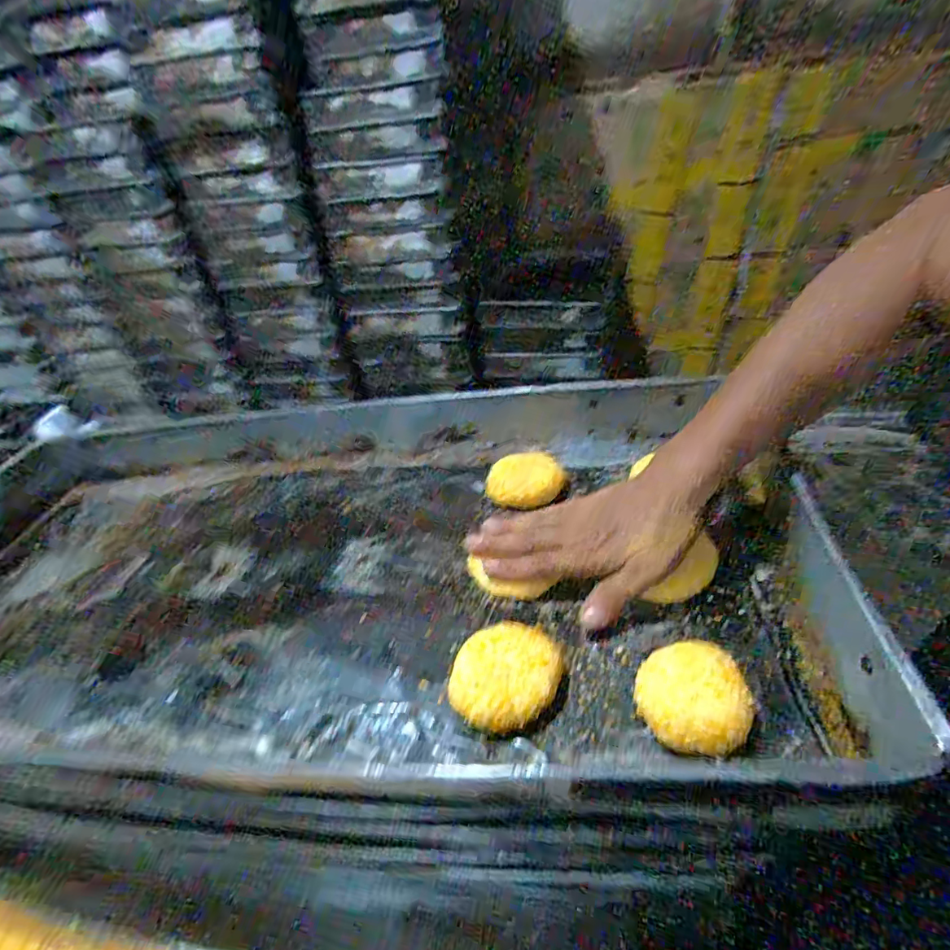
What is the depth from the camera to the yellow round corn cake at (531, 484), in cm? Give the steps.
Opposite edges: (485, 481), (567, 480)
Real span parallel to the image plane: about 7.7 cm
Apparent span = sqrt((567 - 485)^2 + (481 - 480)^2) = 82 px
Focal length: about 510 px
Distance = focal length * real span / apparent span = 510 * 7.7 / 82 = 47.9 cm
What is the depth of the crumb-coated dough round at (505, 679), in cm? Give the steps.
Opposite edges: (447, 679), (562, 679)
Real span parallel to the image plane: about 7.3 cm
Apparent span = 562 - 447 = 115 px
Distance = focal length * real span / apparent span = 510 * 7.3 / 115 = 32.4 cm
